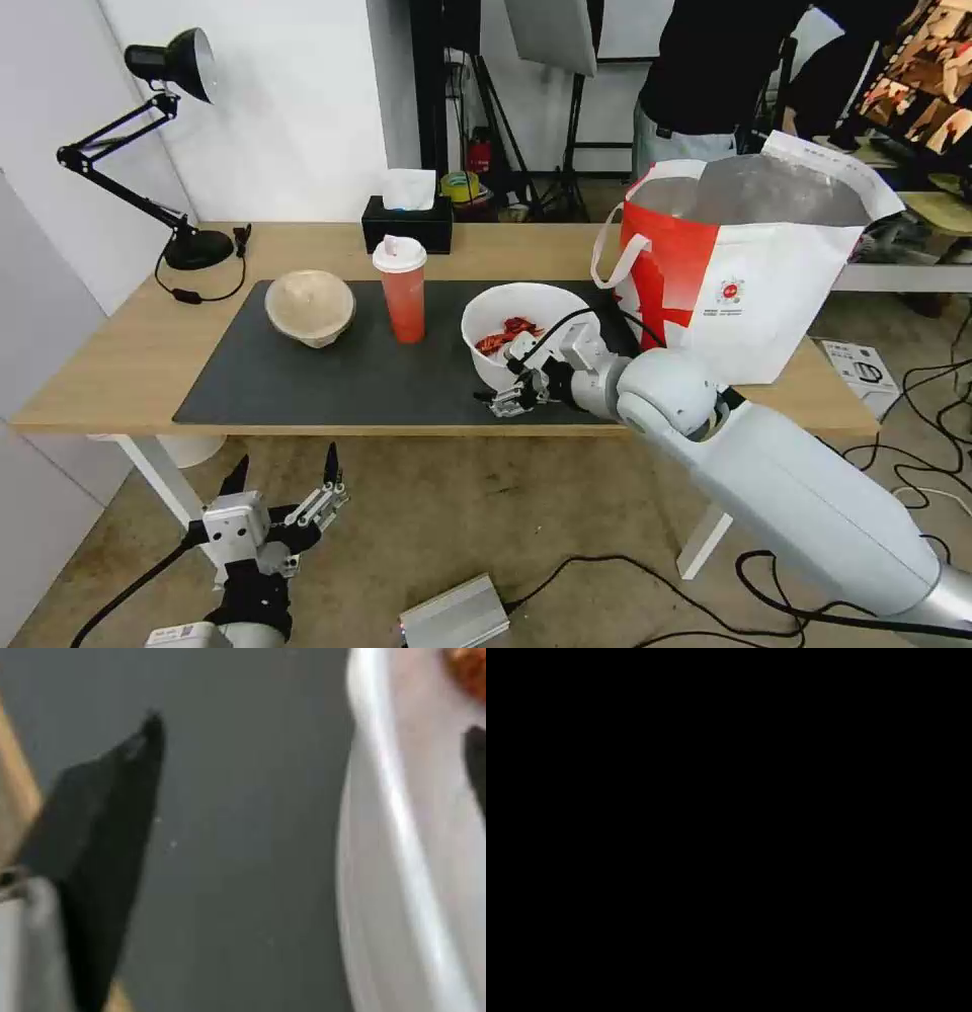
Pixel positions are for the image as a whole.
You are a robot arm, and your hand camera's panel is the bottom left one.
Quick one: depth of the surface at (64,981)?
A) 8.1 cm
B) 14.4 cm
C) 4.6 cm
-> A
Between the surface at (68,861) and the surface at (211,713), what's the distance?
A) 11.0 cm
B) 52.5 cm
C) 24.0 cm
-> A
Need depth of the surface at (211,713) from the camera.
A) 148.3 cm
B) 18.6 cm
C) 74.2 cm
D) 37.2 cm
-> B
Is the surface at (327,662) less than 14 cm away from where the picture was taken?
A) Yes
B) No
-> B
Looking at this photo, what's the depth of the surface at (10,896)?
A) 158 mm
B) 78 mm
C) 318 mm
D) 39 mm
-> B
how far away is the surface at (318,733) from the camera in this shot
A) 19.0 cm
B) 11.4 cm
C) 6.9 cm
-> A
